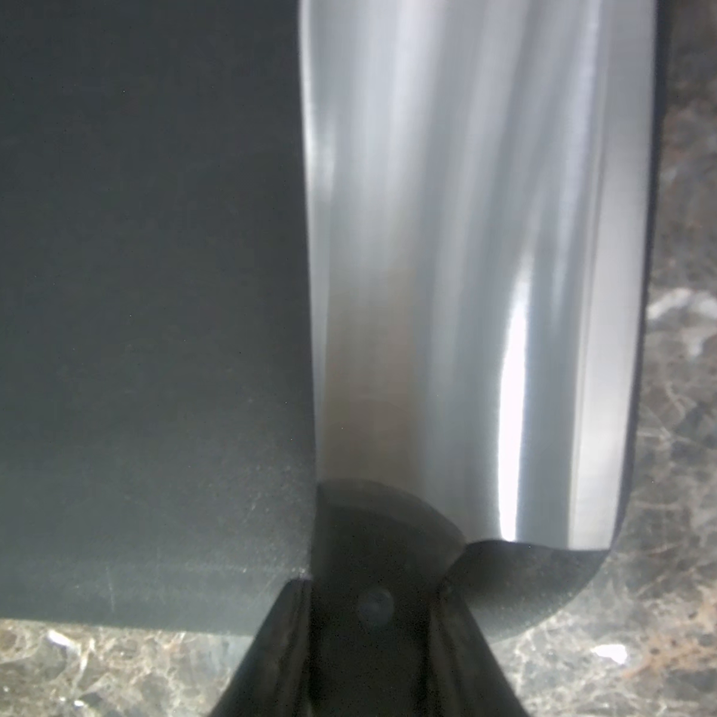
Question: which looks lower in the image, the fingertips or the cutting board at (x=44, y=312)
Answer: the fingertips

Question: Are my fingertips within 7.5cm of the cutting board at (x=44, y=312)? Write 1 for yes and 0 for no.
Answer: 0

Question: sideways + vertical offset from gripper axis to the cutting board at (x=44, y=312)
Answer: left: 7.3cm, up: 5.7cm

